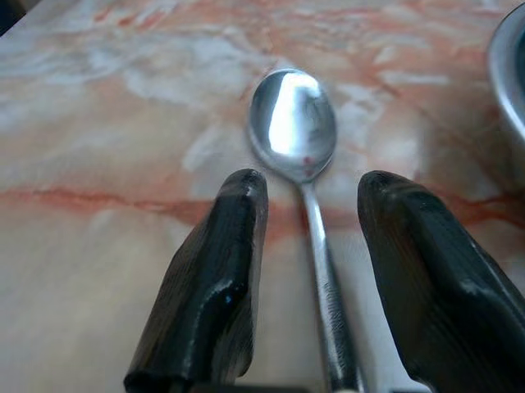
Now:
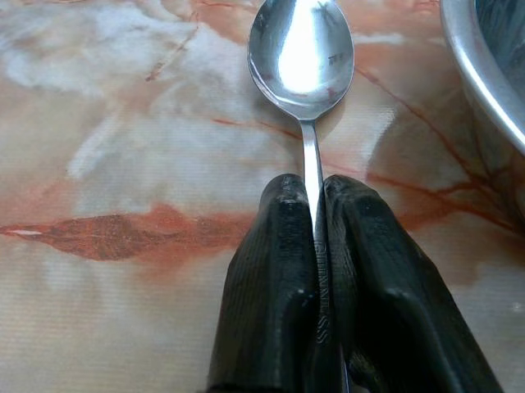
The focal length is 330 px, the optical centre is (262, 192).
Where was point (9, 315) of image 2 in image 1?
[148, 264]
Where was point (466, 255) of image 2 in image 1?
[498, 251]
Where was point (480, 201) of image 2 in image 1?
[510, 212]
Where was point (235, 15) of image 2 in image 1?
[309, 52]
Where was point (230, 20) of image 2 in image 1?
[305, 55]
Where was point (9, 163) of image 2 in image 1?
[136, 155]
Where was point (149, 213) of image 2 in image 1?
hidden
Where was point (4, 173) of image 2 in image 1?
[133, 162]
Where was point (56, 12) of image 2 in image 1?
[161, 40]
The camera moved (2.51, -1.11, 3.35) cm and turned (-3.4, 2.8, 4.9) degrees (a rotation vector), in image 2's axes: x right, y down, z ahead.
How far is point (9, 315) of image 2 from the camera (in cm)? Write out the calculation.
In image 1: (148, 264)
Lens distortion: small
Without the rotation = (148, 264) rotated by (3.4, -2.8, -4.9) degrees = (137, 255)
Disparity in x = 137 - 9 = 128 px
Pixels from centre = 137 - 262 = -125 px
Depth = (focal length * move right - pixels from centre * move ahead) / disparity = (330 * 2.51 - (-125) * 3.35) / 128 = (828.3 - (-418.75)) / 128 = 1247.05 / 128 = 9.7 cm
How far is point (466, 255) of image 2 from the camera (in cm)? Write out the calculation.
In image 1: (498, 251)
Lens distortion: small
Without the rotation = (498, 251) rotated by (3.4, -2.8, -4.9) degrees = (476, 211)
Disparity in y = 211 - 255 = -44 px
Pixels from centre = 211 - 192 = 19 px
Depth = (focal length * move down - pixels from centre * move ahead) / disparity = (330 * (-1.11) - 19 * 3.35) / (-44) = (-366.3 - 63.65) / (-44) = -429.95 / (-44) = 9.8 cm
